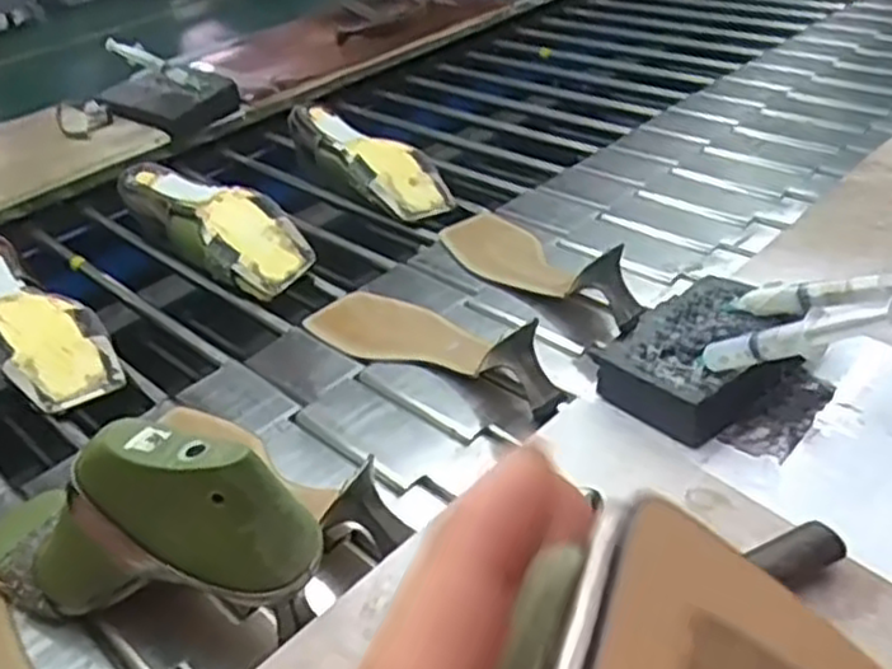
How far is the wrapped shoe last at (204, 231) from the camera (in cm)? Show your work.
Edge pixels: (126, 168), (302, 277)
Physical span: about 20.7 cm
Apparent span = sqrt((302 - 126)^2 + (277 - 168)^2) = 207 px
Focal length: about 860 px
Depth = focal length * physical span / apparent span = 860 * 20.7 / 207 = 86.0 cm
